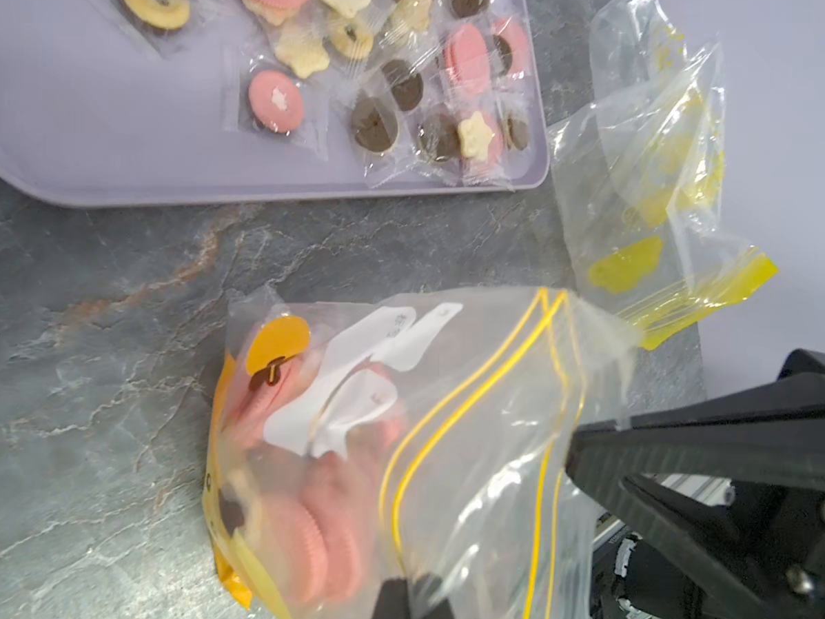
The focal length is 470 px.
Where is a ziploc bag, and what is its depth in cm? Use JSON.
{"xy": [664, 266], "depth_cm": 39.3}
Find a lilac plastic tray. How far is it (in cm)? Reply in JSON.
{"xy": [94, 122], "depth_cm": 21.0}
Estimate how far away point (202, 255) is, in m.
0.24
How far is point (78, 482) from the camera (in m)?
0.20
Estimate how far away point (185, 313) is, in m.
0.23
